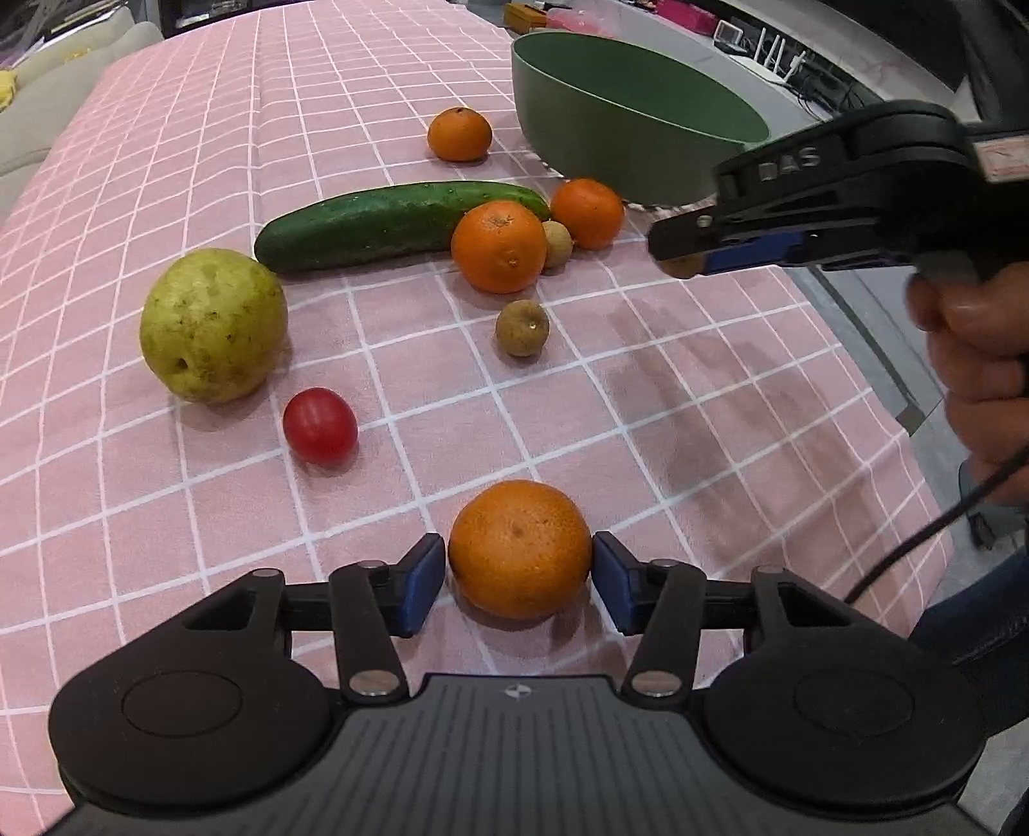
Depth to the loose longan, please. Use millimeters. Approx. 208 millimetres.
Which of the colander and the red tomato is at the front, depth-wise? The red tomato.
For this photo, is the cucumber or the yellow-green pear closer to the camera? The yellow-green pear.
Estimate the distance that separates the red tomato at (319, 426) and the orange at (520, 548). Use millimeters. Approx. 87 millimetres.
